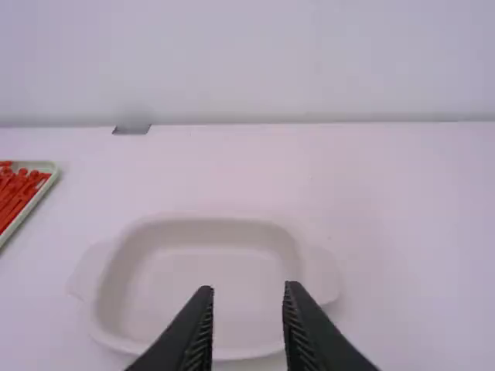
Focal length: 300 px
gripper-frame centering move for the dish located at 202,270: left by 5 cm, then down by 14 cm
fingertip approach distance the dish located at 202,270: 18 cm
